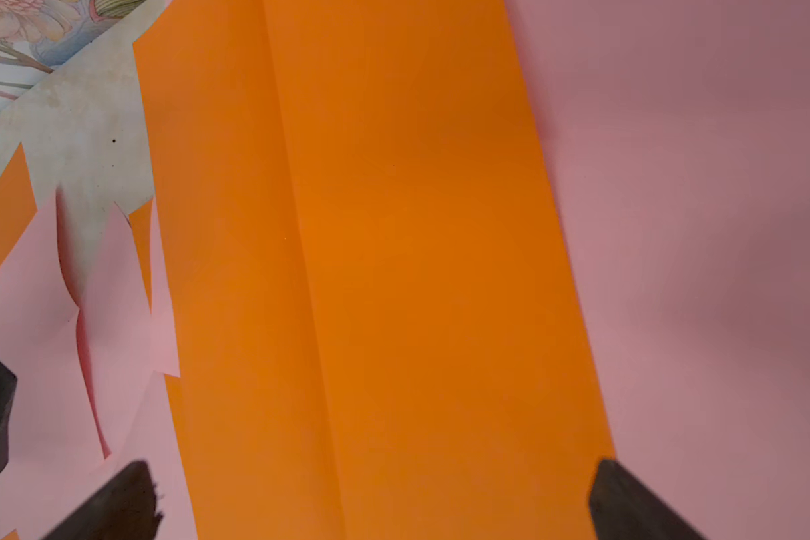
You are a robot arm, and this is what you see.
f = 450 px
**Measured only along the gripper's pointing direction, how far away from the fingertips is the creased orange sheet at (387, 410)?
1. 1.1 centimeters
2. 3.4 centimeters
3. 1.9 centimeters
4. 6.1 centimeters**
4

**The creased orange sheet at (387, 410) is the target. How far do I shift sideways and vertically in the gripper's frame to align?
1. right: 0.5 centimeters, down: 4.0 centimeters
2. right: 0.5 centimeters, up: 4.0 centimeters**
1

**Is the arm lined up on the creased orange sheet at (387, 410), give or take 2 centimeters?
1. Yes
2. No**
2

